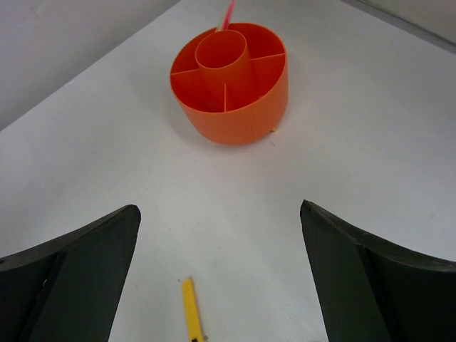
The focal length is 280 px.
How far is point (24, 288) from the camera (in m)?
0.07
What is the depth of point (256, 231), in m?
0.35
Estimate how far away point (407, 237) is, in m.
0.30
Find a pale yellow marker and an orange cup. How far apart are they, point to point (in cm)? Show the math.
Pale yellow marker: at (192, 316), depth: about 31.6 cm
Orange cup: at (229, 78), depth: about 32.5 cm
Difference across the image: about 27.5 cm
Depth difference = 32.5 - 31.6 = 0.9 cm
Straight-line distance = sqrt(difference across the image^2 + depth difference^2) = sqrt(27.5^2 + 0.9^2) = 27.5 cm
